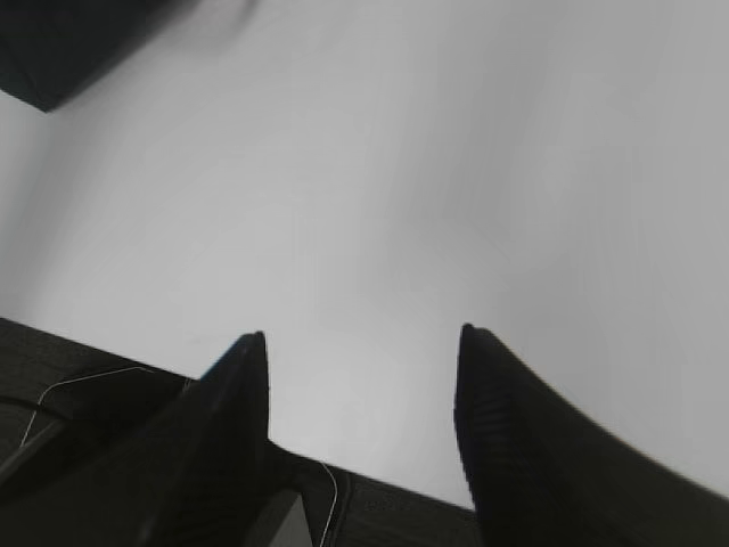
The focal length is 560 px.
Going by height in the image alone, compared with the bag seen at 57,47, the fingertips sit lower.
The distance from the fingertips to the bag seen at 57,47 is 33.9 centimeters.
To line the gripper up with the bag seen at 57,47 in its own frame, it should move 18.5 centimeters to the left and 4.4 centimeters up.
